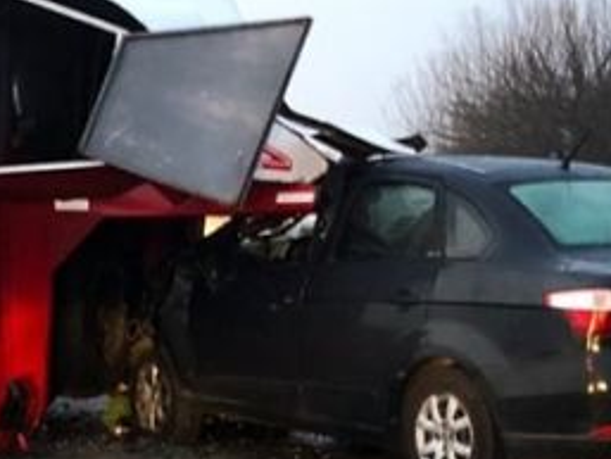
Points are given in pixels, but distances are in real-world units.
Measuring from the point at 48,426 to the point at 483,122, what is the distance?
84.0ft

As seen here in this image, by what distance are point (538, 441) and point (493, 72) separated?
28529mm

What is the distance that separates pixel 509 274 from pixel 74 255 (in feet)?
9.95

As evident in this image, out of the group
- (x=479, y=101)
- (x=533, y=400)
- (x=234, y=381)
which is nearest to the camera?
(x=533, y=400)

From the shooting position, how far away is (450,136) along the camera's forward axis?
3569 cm

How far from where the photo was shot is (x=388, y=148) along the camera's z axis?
9236mm

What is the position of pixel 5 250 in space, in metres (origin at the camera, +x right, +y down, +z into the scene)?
(-1.67, 0.12, 9.11)

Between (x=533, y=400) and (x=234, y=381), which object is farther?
(x=234, y=381)

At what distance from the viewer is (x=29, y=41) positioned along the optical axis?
29.9ft

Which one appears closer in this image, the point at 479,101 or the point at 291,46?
the point at 291,46

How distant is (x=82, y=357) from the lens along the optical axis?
9.85 m

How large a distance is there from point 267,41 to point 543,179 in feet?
5.11

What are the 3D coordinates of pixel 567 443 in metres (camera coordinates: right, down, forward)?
(1.16, 0.95, 7.28)

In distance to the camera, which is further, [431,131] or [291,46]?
[431,131]

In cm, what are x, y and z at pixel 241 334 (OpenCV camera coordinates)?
(-36, 58, 909)

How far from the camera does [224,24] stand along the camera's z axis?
835 cm

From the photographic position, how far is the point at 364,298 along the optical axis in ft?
27.4

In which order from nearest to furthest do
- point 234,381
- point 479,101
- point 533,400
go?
point 533,400
point 234,381
point 479,101

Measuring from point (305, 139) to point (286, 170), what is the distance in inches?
8.4

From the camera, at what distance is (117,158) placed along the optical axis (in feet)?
26.6

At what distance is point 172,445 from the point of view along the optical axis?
9.67 meters

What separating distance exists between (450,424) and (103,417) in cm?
341

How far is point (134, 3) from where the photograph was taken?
8465 millimetres
